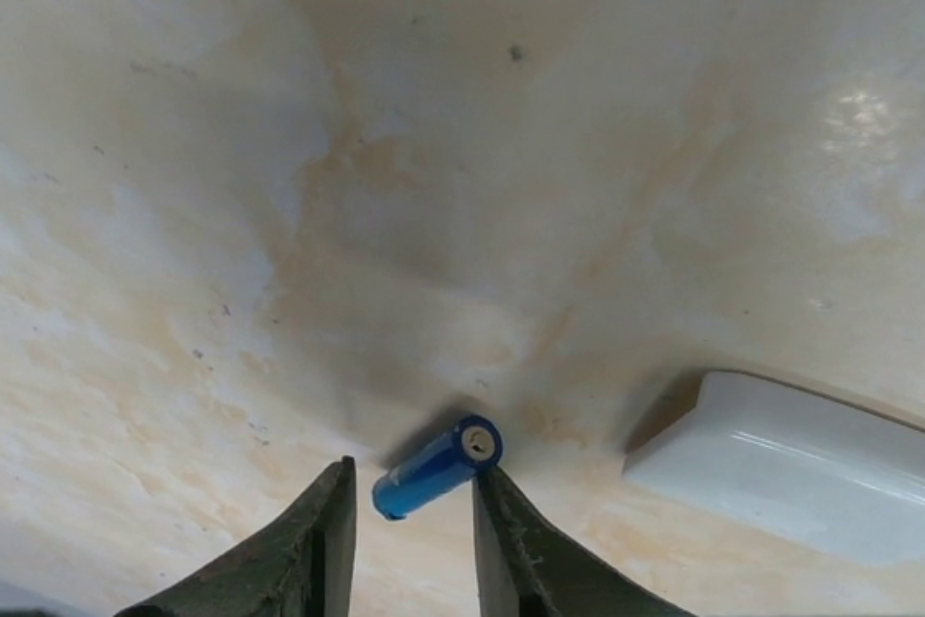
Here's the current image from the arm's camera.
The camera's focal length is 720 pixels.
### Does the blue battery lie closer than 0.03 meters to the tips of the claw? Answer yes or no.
yes

